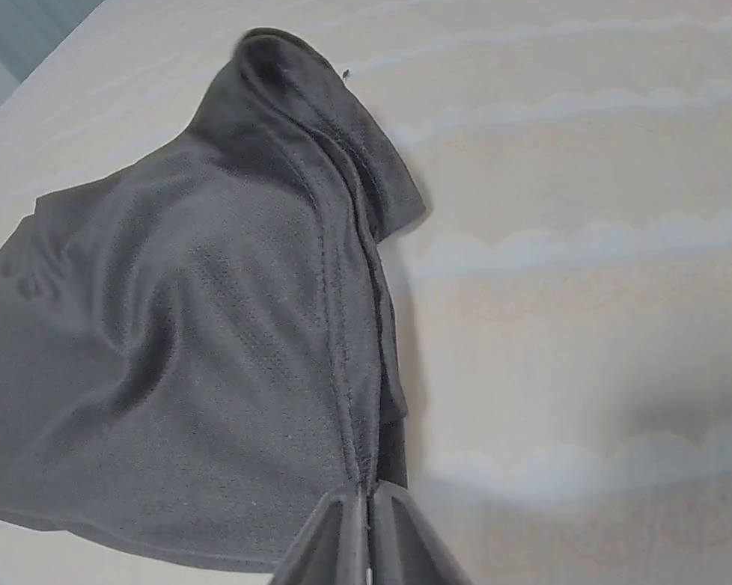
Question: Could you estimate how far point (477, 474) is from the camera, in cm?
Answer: About 10.4 centimetres

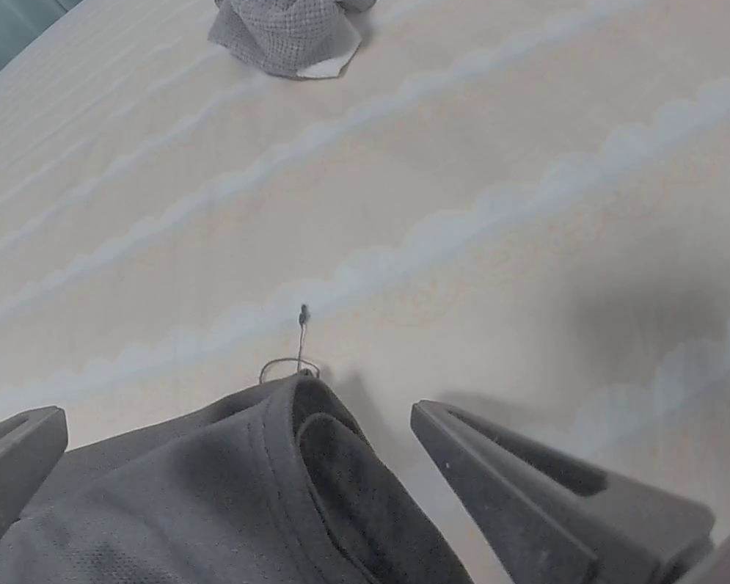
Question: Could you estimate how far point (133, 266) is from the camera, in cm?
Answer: About 17.6 centimetres

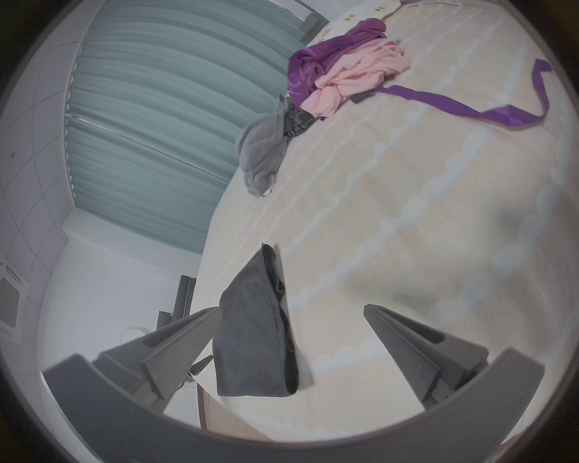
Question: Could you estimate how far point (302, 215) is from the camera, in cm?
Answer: About 23.2 centimetres

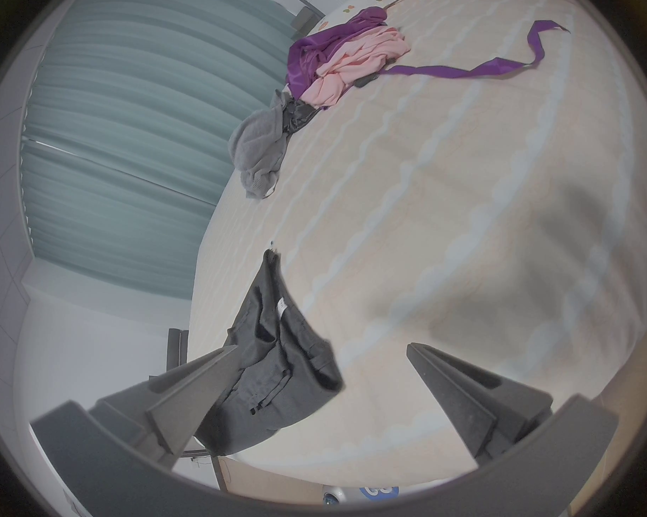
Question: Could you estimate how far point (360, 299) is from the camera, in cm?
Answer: About 15.4 centimetres

